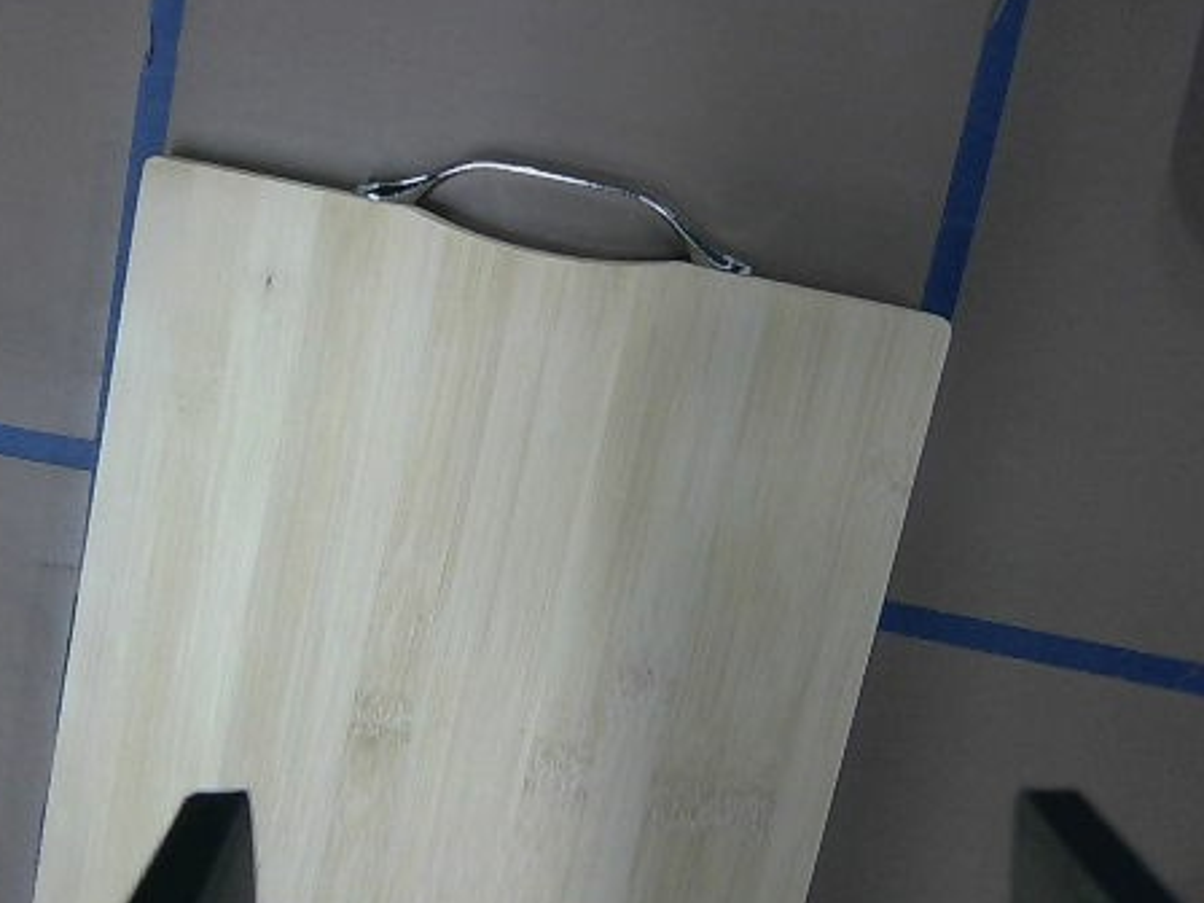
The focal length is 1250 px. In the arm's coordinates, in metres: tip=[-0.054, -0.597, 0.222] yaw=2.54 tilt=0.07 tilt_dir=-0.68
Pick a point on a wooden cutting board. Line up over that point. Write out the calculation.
Wooden cutting board: pixel (493, 614)
Where the gripper would land: (621, 493)
Error right in the image ≈ -0.039 m
Error up in the image ≈ -0.037 m
Image right, in the arm's axes = (cos(yaw), sin(yaw)) = (cos(2.54), sin(2.54)) = (-0.824, 0.566)
Image up, in the arm's axes = (-sin(yaw), cos(yaw)) = (-0.566, -0.824)
Move = error right × image right + error up × image up = -0.039 × (-0.824, 0.566) + (-0.037) × (-0.566, -0.824) = (0.053, 0.008) m
New position = tip + move = (-0.054, -0.597) + (0.053, 0.008) = (-0.001, -0.589) m
Distance to move = √(0.053² + 0.008²) = 0.054 m
Already lined up (within 0.02 m)? 0.054 ≥ 0.02, so no
